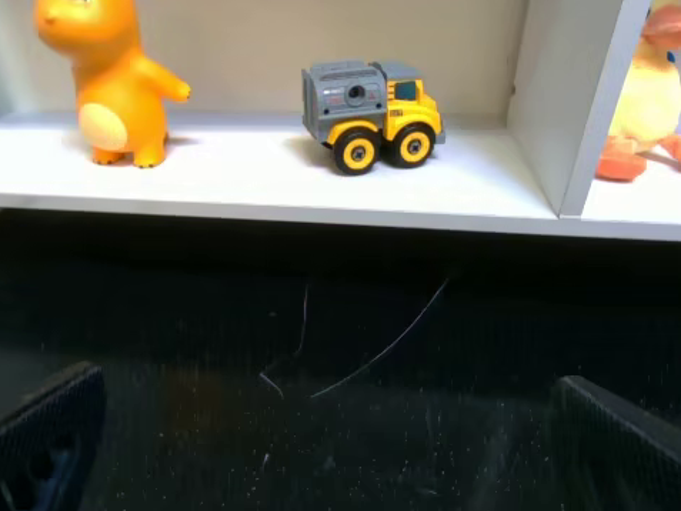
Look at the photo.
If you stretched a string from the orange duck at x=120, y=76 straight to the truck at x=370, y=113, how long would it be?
180 millimetres
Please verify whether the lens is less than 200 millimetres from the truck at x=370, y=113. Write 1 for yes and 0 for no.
0
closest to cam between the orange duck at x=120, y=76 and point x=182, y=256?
The orange duck at x=120, y=76
